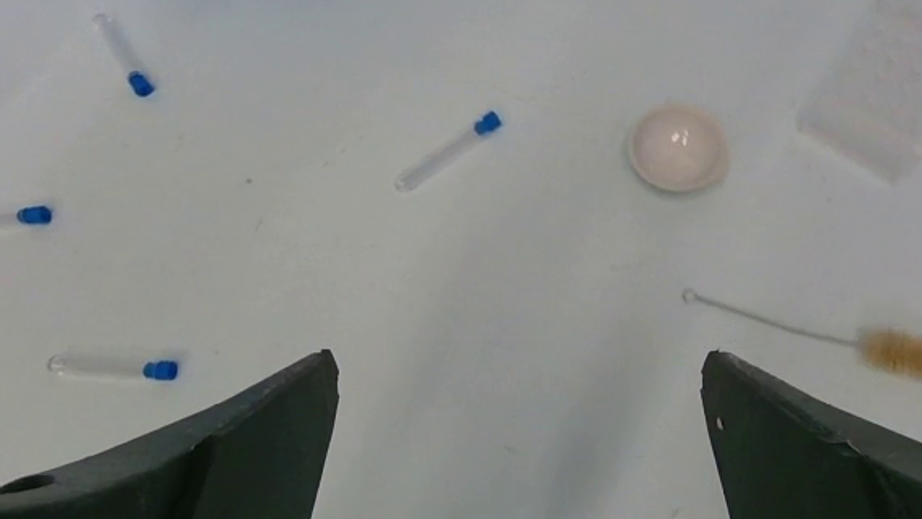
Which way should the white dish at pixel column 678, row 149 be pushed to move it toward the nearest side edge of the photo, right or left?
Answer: right
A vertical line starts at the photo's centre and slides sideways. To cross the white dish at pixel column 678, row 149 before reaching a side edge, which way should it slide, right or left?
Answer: right
